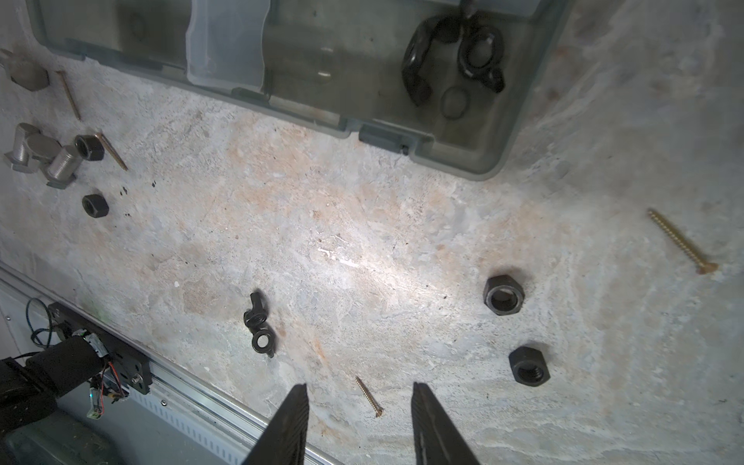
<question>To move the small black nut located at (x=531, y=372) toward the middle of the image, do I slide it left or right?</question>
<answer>left</answer>
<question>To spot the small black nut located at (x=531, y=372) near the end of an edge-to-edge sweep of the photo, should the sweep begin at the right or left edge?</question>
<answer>left</answer>
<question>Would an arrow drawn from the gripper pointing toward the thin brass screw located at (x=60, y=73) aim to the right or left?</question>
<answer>left</answer>
